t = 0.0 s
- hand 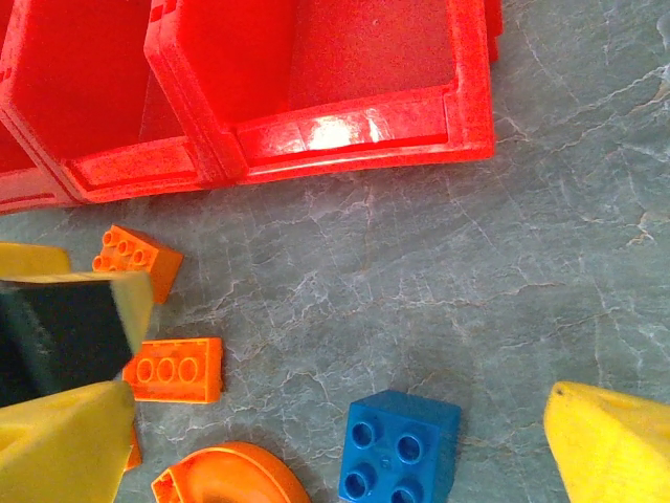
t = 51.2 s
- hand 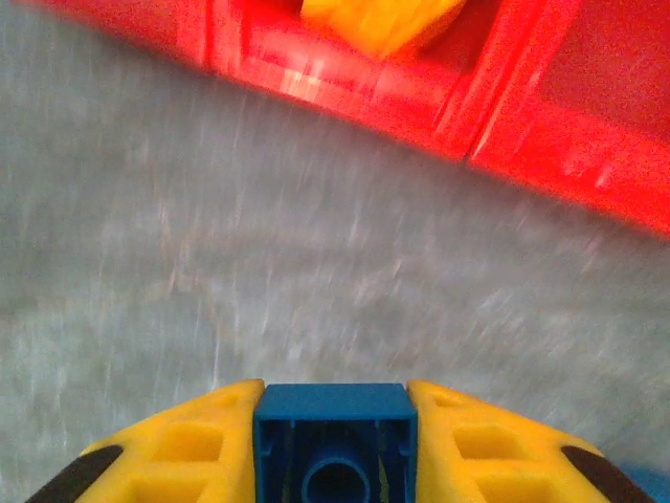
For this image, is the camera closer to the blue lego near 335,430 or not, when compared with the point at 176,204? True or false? True.
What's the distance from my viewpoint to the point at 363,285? ~18.8 centimeters.
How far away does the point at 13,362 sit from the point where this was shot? ~19.1 centimeters.
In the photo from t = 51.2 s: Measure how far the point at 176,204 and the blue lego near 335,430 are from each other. ~15.3 centimeters.
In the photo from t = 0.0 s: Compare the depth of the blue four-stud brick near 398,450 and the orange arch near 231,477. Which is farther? The orange arch.
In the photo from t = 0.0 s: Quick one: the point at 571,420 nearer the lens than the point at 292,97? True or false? True.
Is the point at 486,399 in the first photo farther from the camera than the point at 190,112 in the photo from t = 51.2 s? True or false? False.
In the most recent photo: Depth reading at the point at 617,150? ~14.9 centimeters.
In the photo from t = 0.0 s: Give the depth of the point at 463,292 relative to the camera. ~17.0 centimeters.
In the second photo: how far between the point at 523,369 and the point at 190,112 ~20.3 centimeters.
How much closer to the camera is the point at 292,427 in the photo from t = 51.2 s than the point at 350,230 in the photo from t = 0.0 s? 11.9 centimeters.
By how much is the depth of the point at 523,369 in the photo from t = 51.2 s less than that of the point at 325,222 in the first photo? 2.9 centimeters.
